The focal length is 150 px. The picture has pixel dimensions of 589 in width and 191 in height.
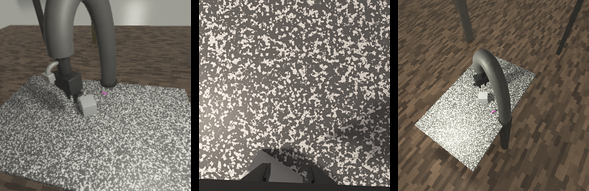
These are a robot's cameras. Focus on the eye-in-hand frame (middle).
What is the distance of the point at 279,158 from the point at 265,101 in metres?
0.076

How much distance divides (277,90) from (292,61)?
0.137 ft

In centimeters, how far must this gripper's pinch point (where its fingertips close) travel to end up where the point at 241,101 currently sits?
11.4

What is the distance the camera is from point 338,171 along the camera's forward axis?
0.199 metres

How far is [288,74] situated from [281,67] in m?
0.012

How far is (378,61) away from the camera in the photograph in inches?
7.84

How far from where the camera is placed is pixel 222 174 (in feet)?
0.659

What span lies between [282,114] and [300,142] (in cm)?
4.3

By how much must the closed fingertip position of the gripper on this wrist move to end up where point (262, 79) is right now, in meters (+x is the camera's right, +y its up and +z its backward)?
(-0.038, 0.080, -0.077)

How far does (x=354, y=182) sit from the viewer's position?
19.9cm

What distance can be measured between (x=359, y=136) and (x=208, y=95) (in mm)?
205

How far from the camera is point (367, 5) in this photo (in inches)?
7.85

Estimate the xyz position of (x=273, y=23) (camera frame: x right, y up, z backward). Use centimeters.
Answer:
(-2.8, 9.5, -20.0)

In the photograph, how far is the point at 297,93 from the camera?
7.87 inches

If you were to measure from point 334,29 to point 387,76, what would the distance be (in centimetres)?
9.1

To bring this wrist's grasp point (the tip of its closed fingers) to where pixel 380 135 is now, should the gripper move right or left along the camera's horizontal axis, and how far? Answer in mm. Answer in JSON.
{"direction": "right", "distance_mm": 114}

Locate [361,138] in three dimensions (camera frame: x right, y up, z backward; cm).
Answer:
(8.6, -5.5, -19.9)

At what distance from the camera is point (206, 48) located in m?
0.201

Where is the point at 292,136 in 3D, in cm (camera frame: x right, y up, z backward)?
(-0.3, -5.4, -20.0)

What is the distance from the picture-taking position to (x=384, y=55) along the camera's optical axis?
0.653 feet

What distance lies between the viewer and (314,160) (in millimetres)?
200
